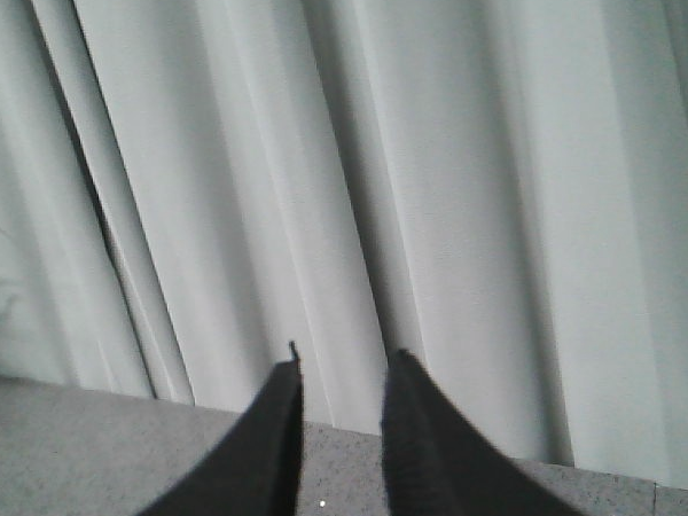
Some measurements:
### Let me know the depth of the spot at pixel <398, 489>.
The spot at pixel <398, 489> sits about 97 millimetres away.

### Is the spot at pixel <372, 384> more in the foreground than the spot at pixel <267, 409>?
no

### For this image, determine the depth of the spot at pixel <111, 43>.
Close to 530 millimetres.

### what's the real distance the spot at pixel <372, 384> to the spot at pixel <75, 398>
approx 457 millimetres

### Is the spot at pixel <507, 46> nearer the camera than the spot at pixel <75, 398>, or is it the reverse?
The spot at pixel <507, 46>, by the look of it.

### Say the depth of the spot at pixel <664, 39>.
It's about 366 millimetres away.

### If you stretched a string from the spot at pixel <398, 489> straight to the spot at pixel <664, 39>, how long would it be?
382 millimetres

